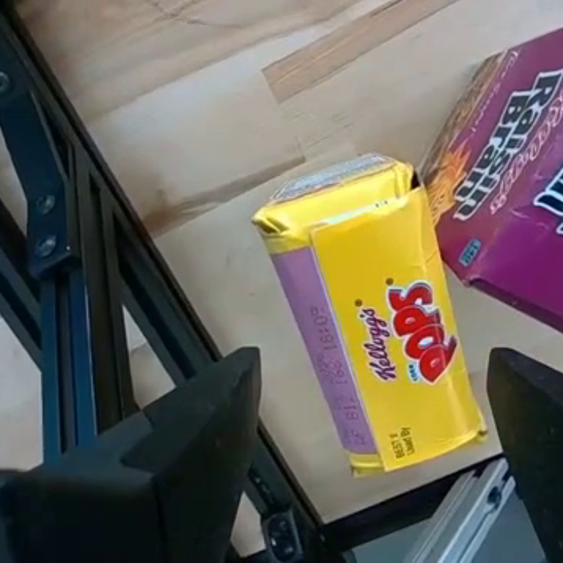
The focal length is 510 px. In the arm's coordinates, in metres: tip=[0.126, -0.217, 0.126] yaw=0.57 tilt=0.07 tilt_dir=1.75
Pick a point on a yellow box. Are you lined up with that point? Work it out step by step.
Yellow box: pixel (370, 337)
Going straight down, the gripper lands at: (373, 336)
Offset right in the picture ≈ -0.001 m
Offset up in the picture ≈ -0.001 m
Picture right, in the arm's axes = (cos(yaw), sin(yaw)) = (cos(0.57), sin(0.57)) = (0.842, 0.540)
Picture up, in the arm's axes = (-sin(yaw), cos(yaw)) = (-0.540, 0.842)
Move = offset right × picture right + offset up × picture up = -0.001 × (0.842, 0.540) + (-0.001) × (-0.540, 0.842) = (0.000, -0.001) m
Goal = tip + move = (0.126, -0.217) + (0.000, -0.001) = (0.126, -0.218) m
Length of the move = √(0.000² + (-0.001)²) = 0.001 m
Lined up (within 0.02 m)? 0.001 < 0.02, so yes
